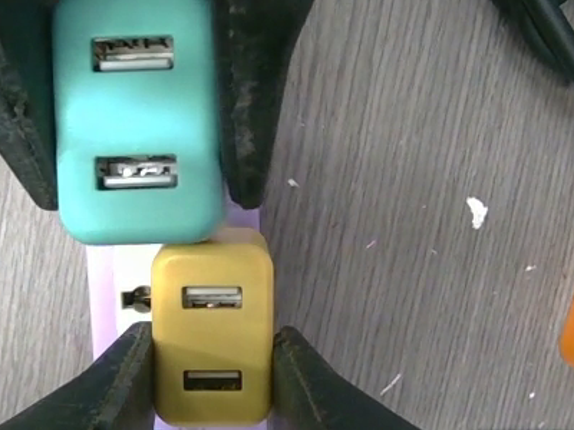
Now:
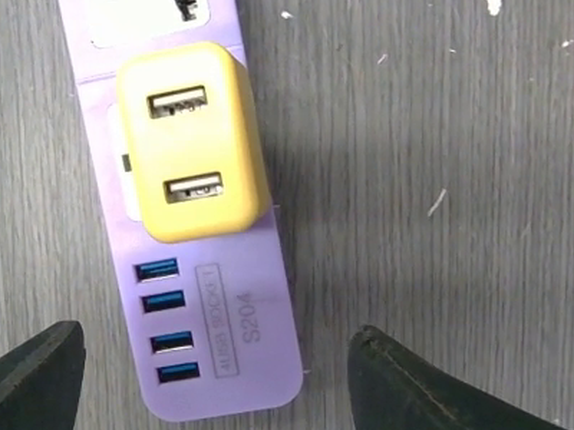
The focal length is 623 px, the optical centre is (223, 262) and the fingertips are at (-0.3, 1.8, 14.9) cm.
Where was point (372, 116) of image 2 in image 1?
[350, 294]
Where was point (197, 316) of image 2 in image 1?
out of view
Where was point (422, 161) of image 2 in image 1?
[386, 344]
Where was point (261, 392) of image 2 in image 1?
out of view
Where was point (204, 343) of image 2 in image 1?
out of view
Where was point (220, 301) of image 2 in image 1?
out of view
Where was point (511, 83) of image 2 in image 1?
[477, 292]
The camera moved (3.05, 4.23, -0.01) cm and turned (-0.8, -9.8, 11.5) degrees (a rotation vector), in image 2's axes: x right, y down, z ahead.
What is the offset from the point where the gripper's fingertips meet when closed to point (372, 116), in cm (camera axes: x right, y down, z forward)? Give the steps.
Same point in image 1: (350, 294)
Lens distortion: small
Corrected for the turn = (350, 294) rotated by (0.8, 9.8, -11.5) degrees = (469, 248)
Disparity in y = 248 - 116 = 132 px
Pixels from centre = 248 - 262 = -14 px
Depth = (focal length * move down - pixels from centre * move ahead) / disparity = (623 * 4.23 - (-14) * (-0.01)) / 132 = (2635.29 - 0.14) / 132 = 2635.15 / 132 = 20.0 cm
Right of the camera = (x - centre x) * depth / focal length = (372 - 223) * 20.0 / 623 = 4.8 cm
Down from the camera = (y - centre y) * depth / focal length = (116 - 262) * 20.0 / 623 = -4.7 cm
Offset = (right, down, depth) - fingertips = (4.8, -4.7, 20.0) - (-0.3, 1.8, 14.9) = (5.1, -6.5, 5.1) cm
Between the fingers? no
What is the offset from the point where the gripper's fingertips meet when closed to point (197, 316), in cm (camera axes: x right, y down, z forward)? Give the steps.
Same point in image 1: out of view, so can't triangulate
Estimated depth: about 18.0 cm
Right of the camera = (x - centre x) * depth / focal length = (197 - 223) * 18.0 / 623 = -0.8 cm
Down from the camera = (y - centre y) * depth / focal length = (316 - 262) * 18.0 / 623 = 1.6 cm
Offset = (right, down, depth) - fingertips = (-0.8, 1.6, 18.0) - (-0.3, 1.8, 14.9) = (-0.5, -0.2, 3.1) cm
Between the fingers? no
